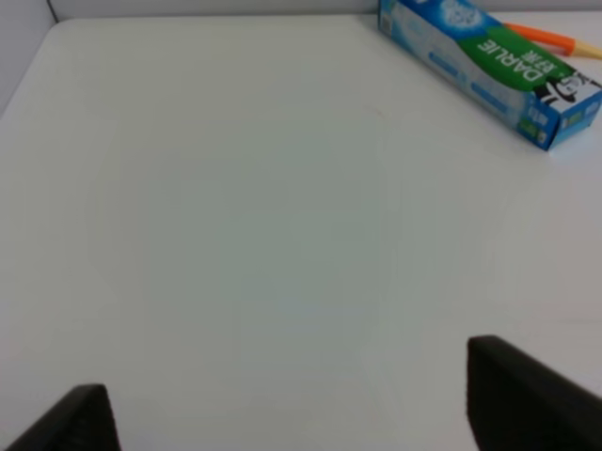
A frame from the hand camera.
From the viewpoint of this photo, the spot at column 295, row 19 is 67.8 cm away.
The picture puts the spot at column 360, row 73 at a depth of 60.7 cm.
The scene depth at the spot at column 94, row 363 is 40.0 cm.
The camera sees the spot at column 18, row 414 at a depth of 37.6 cm.
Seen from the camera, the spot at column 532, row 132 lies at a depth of 52.4 cm.
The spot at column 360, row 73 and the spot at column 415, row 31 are 6.9 cm apart.
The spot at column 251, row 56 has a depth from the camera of 63.0 cm.
